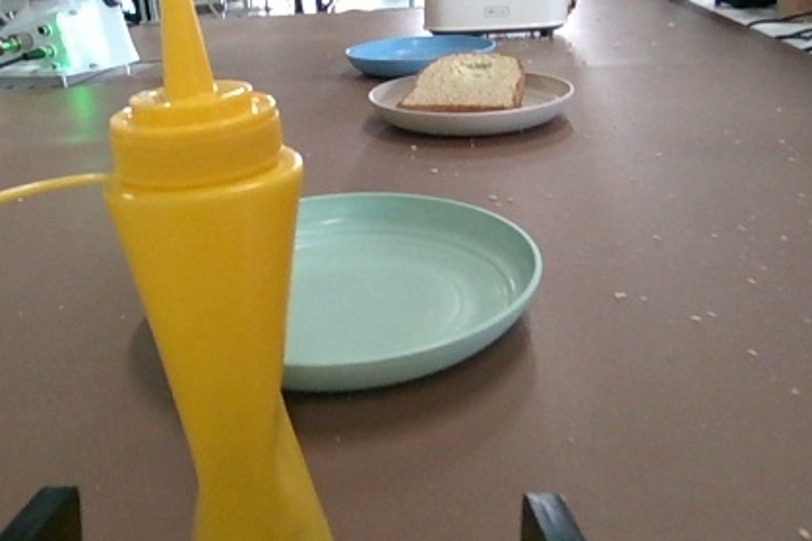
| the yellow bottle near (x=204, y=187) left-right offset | Left by 0.8 in |
